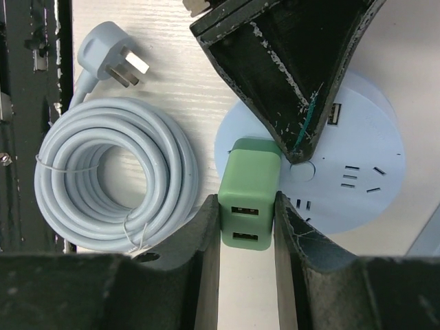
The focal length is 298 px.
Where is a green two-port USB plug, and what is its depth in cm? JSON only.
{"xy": [249, 189], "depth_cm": 13.1}
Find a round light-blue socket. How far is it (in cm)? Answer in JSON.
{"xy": [354, 172], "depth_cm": 16.3}
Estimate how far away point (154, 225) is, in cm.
21.4
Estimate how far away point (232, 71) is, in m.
0.128
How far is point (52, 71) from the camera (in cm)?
21.9
